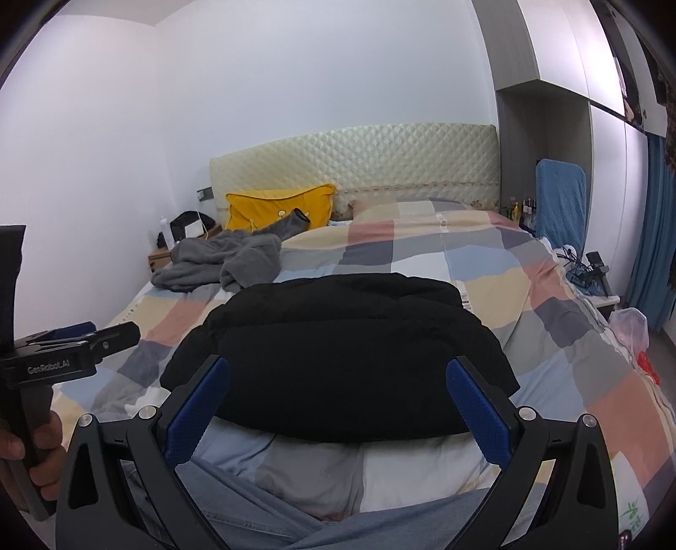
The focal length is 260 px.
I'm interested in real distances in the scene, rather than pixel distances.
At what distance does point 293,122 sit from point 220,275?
101.8cm

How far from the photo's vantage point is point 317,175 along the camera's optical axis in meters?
1.333

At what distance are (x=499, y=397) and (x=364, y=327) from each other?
284mm

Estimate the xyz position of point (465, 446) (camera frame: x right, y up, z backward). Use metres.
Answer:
(0.188, -0.238, -0.288)

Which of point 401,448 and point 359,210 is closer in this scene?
point 401,448

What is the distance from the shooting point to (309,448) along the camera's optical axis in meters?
0.327

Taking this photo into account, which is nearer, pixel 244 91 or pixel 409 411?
pixel 409 411

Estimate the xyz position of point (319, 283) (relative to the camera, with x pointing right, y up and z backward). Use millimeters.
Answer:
(-30, -1, -465)

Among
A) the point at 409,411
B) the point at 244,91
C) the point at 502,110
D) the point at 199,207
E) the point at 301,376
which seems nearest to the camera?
the point at 409,411

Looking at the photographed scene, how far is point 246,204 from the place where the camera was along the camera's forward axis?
1334mm

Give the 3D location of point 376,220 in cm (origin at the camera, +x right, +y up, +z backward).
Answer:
(17.5, 27.1, -110.3)

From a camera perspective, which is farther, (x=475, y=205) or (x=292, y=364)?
(x=475, y=205)

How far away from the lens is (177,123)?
52.70 inches

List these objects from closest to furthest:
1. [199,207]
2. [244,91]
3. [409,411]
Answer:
[409,411] < [244,91] < [199,207]

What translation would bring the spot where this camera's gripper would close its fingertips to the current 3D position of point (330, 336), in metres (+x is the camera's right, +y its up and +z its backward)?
(-0.010, -0.039, -0.225)

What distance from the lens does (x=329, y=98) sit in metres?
1.191

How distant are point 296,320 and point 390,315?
0.141 m

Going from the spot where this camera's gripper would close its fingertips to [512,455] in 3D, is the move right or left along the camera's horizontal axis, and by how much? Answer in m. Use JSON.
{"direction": "right", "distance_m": 0.054}

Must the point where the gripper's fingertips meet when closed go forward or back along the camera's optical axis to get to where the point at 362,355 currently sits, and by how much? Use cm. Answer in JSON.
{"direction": "forward", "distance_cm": 20.1}

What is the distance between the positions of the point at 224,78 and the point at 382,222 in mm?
1406

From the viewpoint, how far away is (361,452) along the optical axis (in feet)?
1.042

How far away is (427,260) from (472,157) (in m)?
0.834

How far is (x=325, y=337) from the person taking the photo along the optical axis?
0.354 metres

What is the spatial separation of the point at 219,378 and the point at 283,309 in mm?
301

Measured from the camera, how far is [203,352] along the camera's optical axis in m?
0.382

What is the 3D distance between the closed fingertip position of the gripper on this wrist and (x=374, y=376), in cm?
20.5

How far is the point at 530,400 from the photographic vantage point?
1.029 ft
